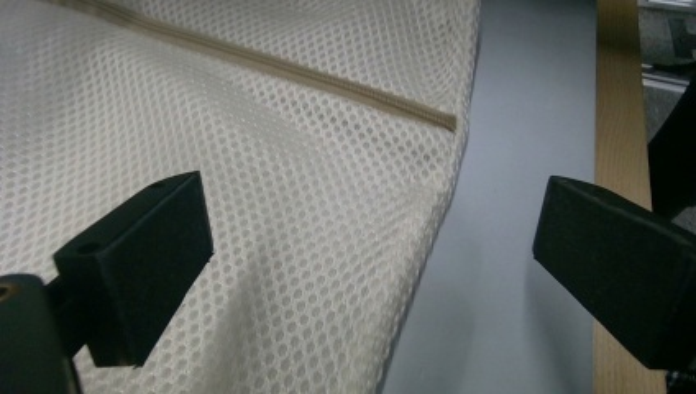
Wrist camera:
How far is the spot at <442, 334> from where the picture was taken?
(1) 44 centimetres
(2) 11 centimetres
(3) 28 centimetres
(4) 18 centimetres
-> (2)
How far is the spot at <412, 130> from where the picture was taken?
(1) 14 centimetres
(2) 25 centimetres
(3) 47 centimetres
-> (1)
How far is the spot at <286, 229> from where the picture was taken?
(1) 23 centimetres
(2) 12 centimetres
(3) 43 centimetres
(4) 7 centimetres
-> (2)
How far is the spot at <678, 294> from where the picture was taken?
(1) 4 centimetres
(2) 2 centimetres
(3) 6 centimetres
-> (3)
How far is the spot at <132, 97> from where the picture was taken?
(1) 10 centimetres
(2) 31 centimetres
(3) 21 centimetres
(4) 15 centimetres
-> (4)
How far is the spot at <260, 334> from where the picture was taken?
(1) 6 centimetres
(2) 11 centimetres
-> (2)
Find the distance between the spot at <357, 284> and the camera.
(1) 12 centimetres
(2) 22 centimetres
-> (1)
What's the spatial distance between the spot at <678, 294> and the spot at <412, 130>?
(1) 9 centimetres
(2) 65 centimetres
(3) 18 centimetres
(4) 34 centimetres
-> (1)
